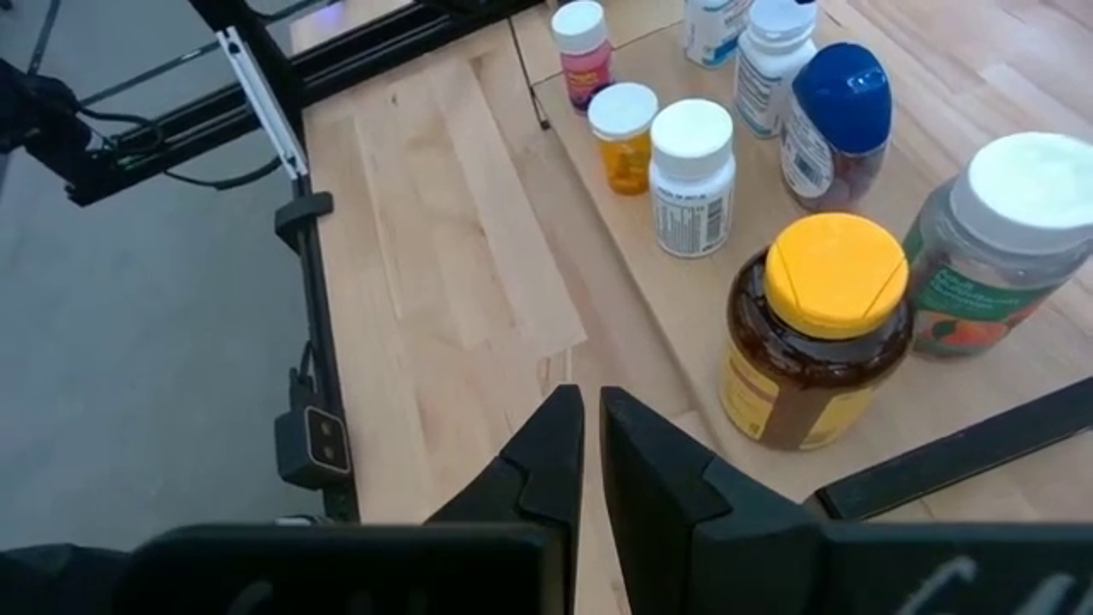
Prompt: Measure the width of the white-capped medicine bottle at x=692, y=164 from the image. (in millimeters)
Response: ~47 mm

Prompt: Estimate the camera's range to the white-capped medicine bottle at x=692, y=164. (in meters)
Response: ~0.294 m

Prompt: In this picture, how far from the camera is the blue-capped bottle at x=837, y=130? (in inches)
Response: ~11.8 in

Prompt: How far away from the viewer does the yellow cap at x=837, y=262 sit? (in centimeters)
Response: ~20.0 cm

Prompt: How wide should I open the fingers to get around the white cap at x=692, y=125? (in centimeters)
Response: ~4.2 cm

